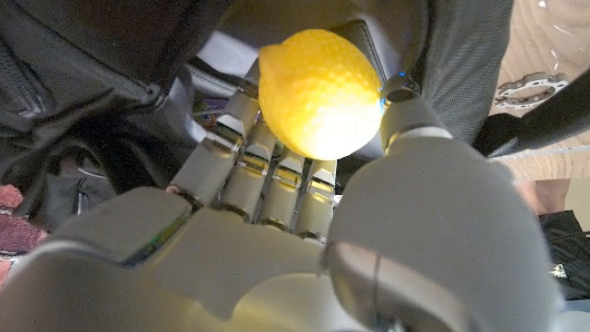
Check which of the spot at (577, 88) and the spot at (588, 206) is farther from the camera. The spot at (588, 206).
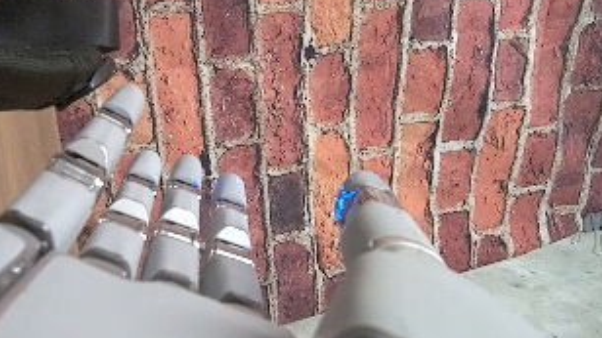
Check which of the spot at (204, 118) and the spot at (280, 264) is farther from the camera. The spot at (280, 264).
